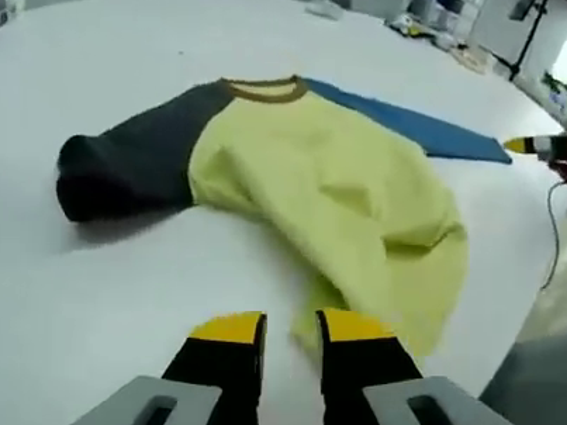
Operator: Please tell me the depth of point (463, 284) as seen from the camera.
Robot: 25.4 centimeters
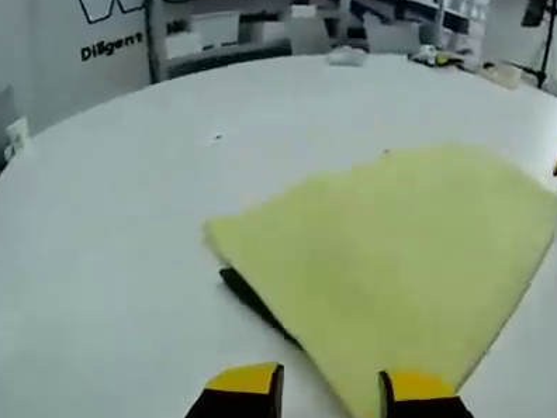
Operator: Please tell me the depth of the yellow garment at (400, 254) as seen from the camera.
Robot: 22.1 centimeters
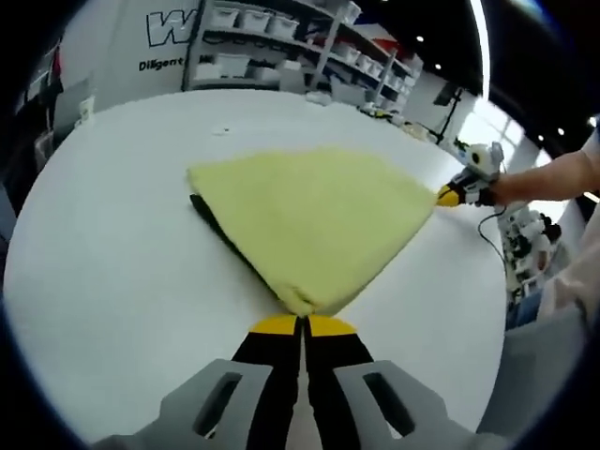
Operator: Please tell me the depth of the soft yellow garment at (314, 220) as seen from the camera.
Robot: 19.5 centimeters
